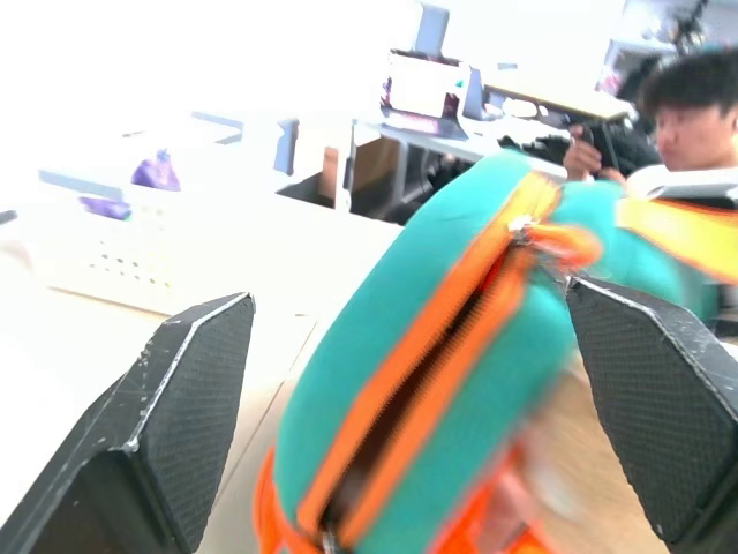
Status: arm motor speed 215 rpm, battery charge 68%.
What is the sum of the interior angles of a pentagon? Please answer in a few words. 540 degrees in total
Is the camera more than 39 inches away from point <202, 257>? No
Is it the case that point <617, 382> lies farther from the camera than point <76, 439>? Yes
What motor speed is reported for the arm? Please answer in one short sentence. The reported arm motor speed is 215 rpm.
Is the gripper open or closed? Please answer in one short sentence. The gripper is open.
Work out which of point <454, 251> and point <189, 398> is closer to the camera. Looks like point <189, 398>.
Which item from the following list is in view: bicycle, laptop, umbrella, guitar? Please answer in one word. Laptop
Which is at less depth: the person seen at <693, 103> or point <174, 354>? Point <174, 354> is in front.
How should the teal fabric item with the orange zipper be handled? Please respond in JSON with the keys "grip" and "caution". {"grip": "Hold the fabric body gently but firmly from both sides.", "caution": "Avoid catching the zipper, and keep the item level because the zipper appears partly open."}
